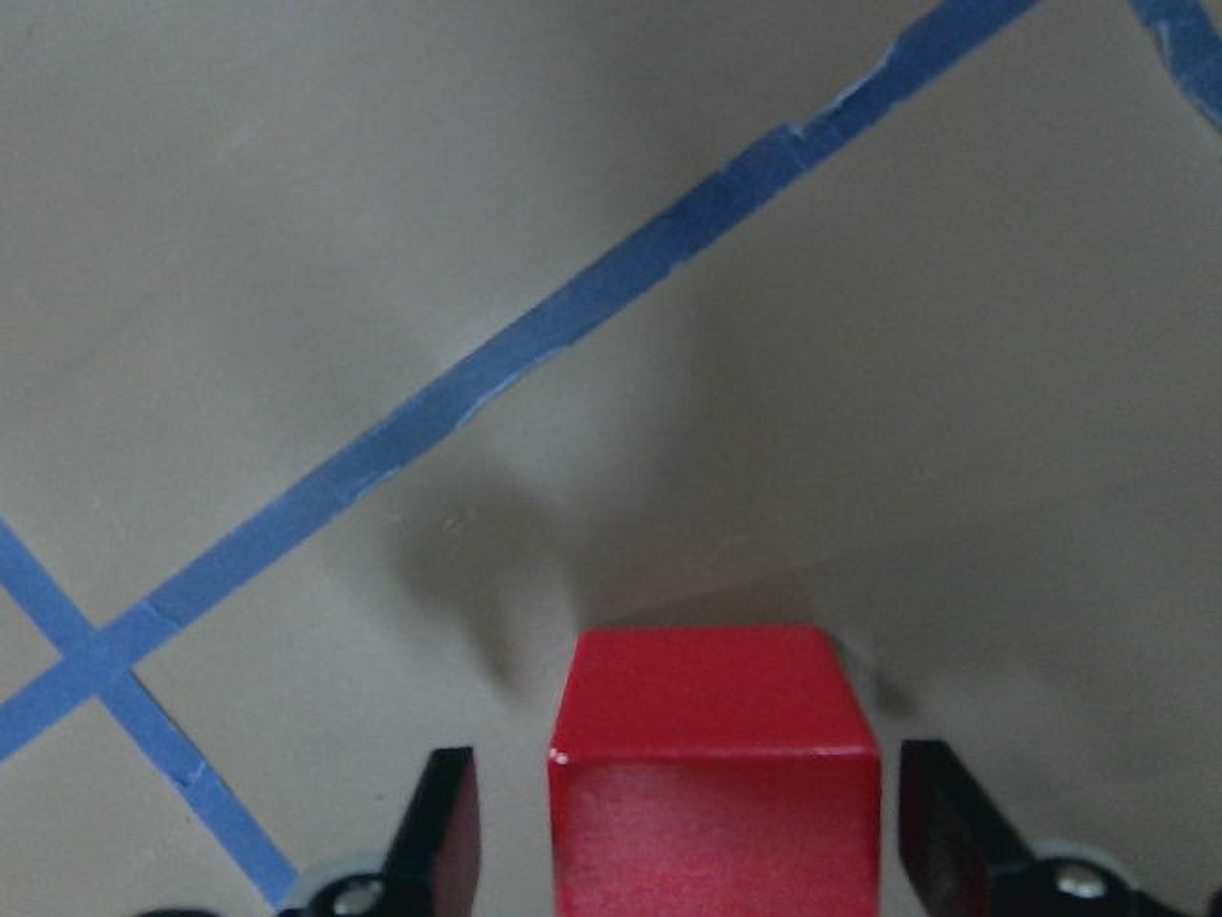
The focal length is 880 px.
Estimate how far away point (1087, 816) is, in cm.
18.1
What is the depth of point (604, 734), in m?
0.14
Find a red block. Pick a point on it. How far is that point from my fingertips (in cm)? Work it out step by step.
Where the fingertips would meet: pixel (684, 778), depth ≈ 16.0 cm
Red block: pixel (715, 755), depth ≈ 13.0 cm
Ahead = object depth − fingertip depth = 13.0 − 16.0 = -3.0 cm
Right of the fingertips ≈ 0.2 cm
Down from the fingertips ≈ -1.5 cm
Distance = √(ahead² + right² + down²) = √((-3.0)² + 0.2² + (-1.5)²) = 3.4 cm
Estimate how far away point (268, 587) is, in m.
0.18
